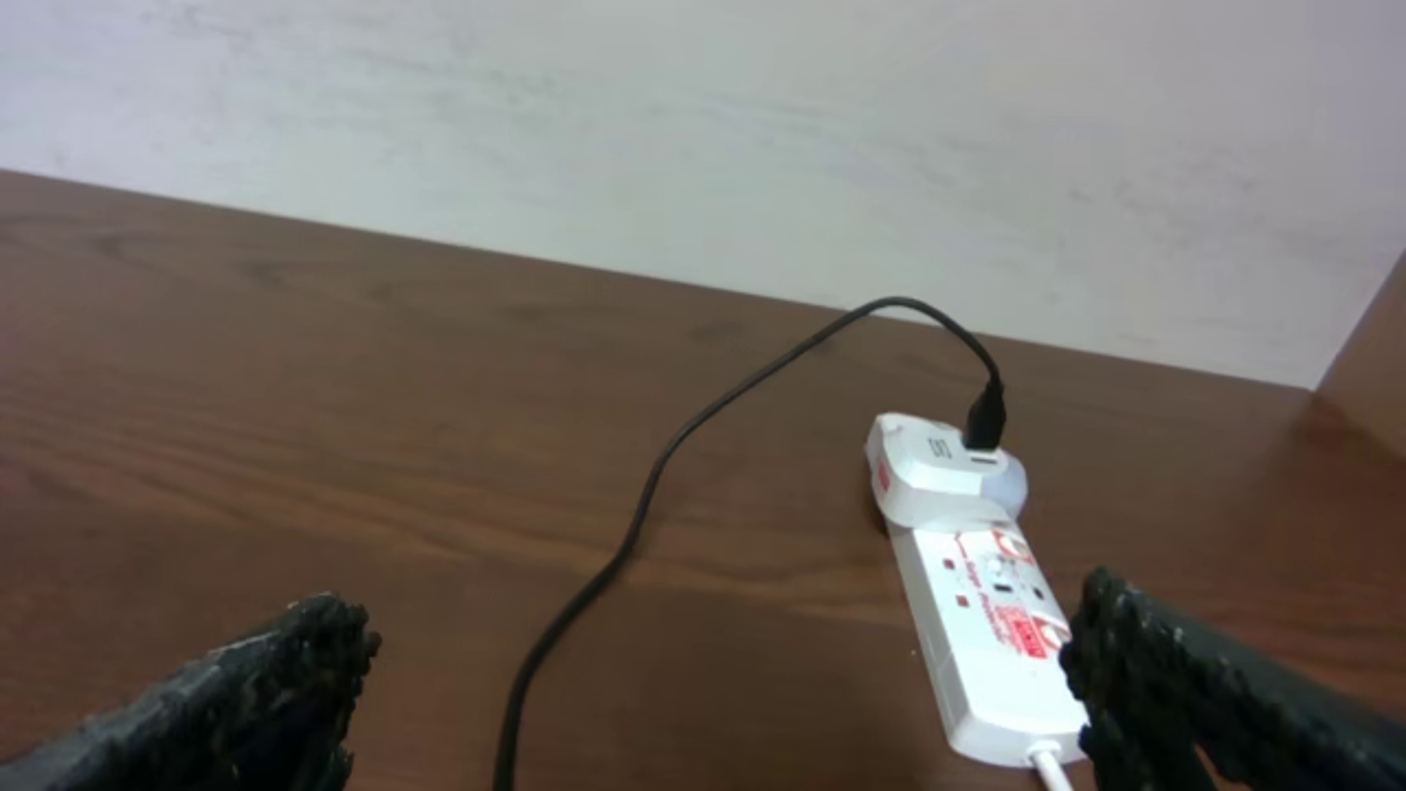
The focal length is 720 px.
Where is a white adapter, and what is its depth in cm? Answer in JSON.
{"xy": [950, 491], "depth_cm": 33.6}
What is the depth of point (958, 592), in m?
0.313
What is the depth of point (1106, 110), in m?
0.535
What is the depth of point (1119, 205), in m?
0.571
